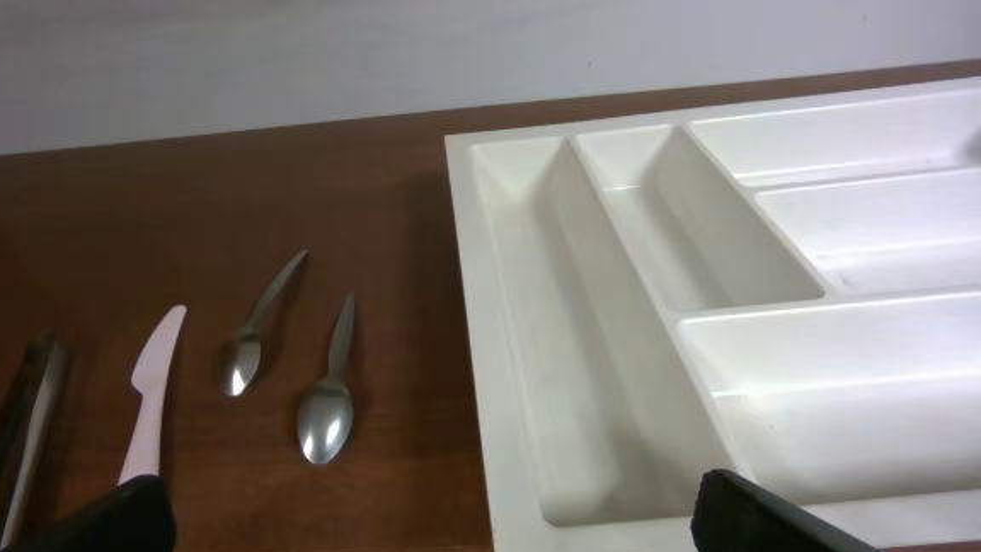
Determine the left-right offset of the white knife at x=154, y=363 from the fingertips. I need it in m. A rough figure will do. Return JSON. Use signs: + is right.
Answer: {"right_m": -0.17}
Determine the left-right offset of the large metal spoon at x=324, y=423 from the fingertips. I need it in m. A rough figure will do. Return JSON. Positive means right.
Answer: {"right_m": -0.06}
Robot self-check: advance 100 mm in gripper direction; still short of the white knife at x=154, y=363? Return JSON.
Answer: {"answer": true}
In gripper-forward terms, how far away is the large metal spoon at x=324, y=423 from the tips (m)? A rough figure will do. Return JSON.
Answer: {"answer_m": 0.15}
